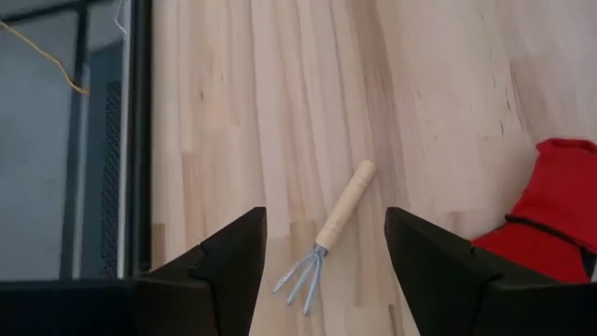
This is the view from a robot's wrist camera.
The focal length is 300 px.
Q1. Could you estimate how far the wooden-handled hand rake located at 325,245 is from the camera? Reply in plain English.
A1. I'd estimate 27.0 centimetres.

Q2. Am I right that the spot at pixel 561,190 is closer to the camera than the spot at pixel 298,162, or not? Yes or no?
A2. yes

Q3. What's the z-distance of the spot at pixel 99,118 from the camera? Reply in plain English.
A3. About 57.3 centimetres.

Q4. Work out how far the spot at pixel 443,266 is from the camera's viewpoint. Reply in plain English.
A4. About 7.0 centimetres from the camera.

